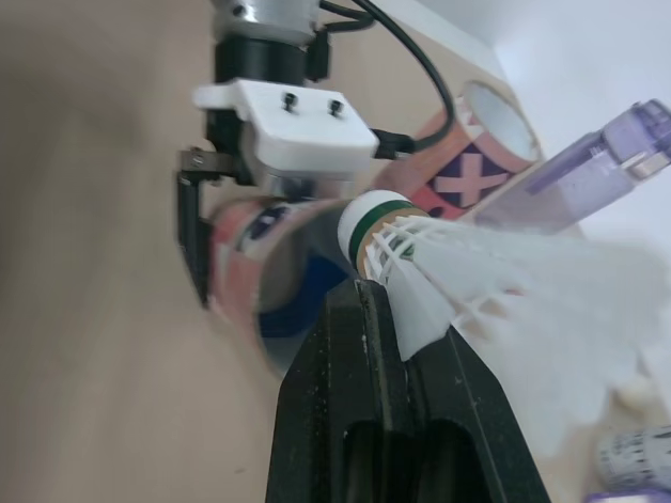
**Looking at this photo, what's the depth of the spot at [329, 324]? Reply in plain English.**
From the viewpoint of this photo, the spot at [329, 324] is 7.1 cm away.

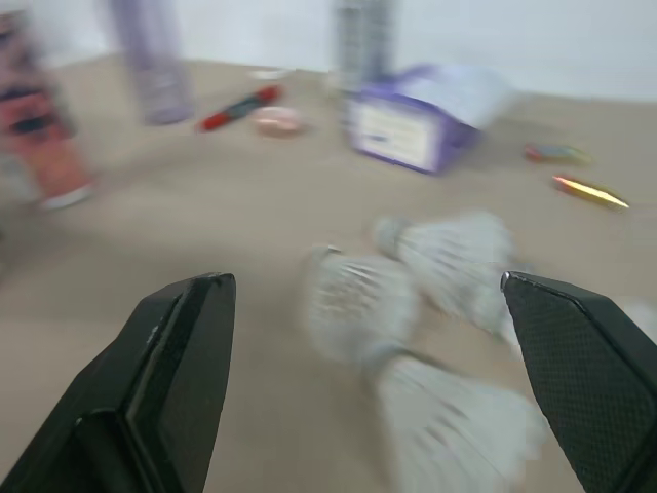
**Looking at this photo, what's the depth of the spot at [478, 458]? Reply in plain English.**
From the viewpoint of this photo, the spot at [478, 458] is 16.8 cm away.

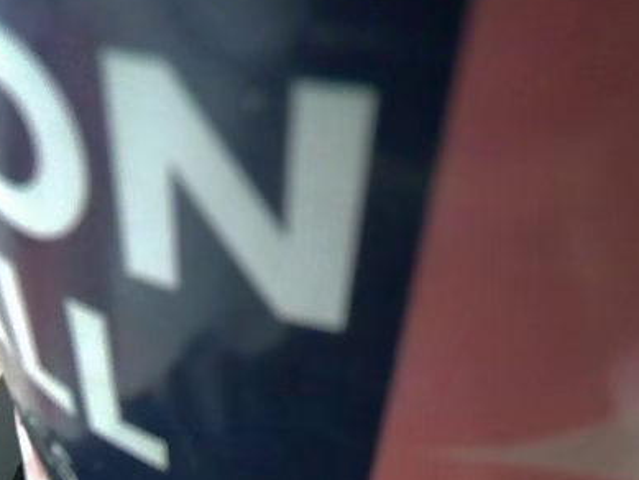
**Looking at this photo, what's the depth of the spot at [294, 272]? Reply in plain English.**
From the viewpoint of this photo, the spot at [294, 272] is 4.1 cm away.

